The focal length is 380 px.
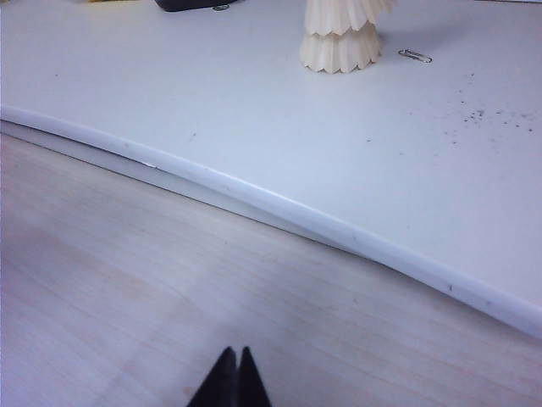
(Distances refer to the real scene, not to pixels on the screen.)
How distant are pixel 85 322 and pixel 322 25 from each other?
24.3 centimetres

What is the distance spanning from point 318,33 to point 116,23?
26.8 centimetres

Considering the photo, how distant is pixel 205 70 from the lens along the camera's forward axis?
0.316 meters

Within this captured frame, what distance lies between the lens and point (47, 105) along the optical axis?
304 millimetres

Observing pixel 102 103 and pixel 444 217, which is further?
pixel 102 103

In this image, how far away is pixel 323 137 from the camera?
23.2 cm

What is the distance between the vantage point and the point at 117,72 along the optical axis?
333 millimetres

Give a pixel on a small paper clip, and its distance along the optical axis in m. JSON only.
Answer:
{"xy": [415, 56], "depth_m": 0.289}

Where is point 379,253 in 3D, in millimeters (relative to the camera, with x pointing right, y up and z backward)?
(47, -24, -175)

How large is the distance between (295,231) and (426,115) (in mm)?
106

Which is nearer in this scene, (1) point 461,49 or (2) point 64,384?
(2) point 64,384

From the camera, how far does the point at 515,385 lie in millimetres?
175

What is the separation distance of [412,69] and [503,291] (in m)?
0.181

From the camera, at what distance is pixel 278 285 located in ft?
0.749

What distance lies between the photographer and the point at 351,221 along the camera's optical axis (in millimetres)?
183

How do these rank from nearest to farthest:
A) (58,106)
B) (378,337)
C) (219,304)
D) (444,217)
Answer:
1. (444,217)
2. (378,337)
3. (219,304)
4. (58,106)

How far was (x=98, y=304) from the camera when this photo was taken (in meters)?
0.234

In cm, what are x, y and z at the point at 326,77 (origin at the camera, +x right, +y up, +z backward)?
(3.7, 9.1, -28.3)
